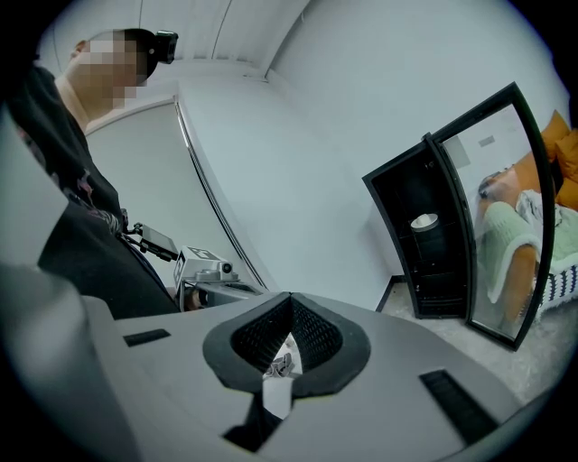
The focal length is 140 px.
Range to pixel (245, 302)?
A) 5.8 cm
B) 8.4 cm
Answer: B)
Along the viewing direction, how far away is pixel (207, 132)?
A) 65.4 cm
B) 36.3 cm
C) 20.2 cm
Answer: A)
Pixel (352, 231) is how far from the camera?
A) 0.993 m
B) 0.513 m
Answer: A)
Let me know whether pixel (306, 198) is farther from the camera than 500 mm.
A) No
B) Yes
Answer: B)
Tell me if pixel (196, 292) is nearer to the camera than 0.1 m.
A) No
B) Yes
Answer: A)
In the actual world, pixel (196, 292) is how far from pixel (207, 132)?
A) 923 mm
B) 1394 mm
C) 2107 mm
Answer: A)
